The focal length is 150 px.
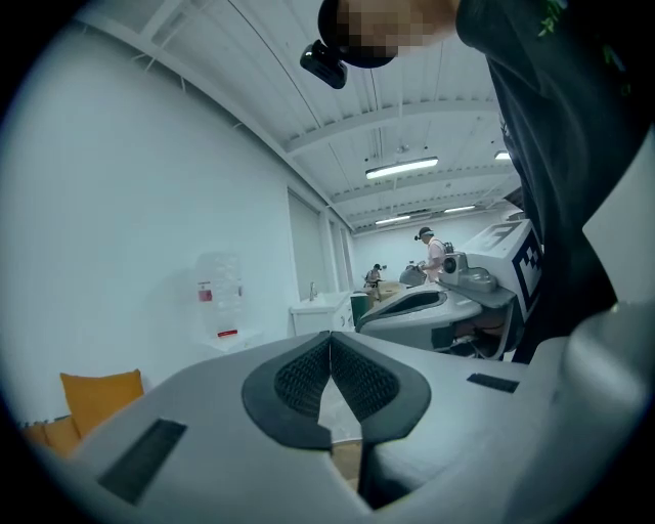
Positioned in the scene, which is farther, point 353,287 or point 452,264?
point 353,287

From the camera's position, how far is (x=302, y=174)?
2.246m

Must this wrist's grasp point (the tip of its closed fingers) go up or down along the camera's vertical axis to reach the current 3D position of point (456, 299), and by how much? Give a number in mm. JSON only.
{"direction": "up", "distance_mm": 19}

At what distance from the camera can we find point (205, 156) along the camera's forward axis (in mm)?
906

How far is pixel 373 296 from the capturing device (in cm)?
442.0

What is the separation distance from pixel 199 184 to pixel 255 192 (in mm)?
619

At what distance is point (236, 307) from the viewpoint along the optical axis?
0.785 metres

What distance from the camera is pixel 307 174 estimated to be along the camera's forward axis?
2.290 meters

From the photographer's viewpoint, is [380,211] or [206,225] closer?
[206,225]

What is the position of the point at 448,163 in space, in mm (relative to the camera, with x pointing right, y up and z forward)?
(2513, 1997, 2348)

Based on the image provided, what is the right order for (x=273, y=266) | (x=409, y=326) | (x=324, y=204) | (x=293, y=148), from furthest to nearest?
(x=324, y=204), (x=293, y=148), (x=273, y=266), (x=409, y=326)

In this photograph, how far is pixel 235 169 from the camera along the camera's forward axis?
120.9 centimetres

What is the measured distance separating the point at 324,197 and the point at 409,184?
1882 millimetres

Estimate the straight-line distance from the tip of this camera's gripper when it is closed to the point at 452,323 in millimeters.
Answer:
90

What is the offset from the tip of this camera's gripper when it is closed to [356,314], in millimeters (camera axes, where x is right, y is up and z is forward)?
(589, -960, 2708)

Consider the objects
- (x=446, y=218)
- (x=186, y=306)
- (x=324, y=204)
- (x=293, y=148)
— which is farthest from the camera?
(x=446, y=218)

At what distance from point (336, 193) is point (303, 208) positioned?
1.050m

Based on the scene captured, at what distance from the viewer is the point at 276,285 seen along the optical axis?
5.084ft

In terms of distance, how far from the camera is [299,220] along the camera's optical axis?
2.590 metres

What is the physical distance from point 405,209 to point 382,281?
2396mm

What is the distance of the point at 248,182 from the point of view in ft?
4.457

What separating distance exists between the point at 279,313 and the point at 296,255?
984 millimetres

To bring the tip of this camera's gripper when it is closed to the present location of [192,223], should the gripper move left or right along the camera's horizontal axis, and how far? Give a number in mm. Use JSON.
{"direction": "left", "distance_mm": 877}

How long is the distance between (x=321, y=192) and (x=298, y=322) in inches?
94.71

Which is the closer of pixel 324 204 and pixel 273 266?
pixel 273 266

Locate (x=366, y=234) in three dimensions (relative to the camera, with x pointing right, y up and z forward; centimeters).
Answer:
(146.8, 92.9, 530.7)

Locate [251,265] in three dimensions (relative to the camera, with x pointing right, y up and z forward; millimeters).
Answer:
(-643, -38, 1280)
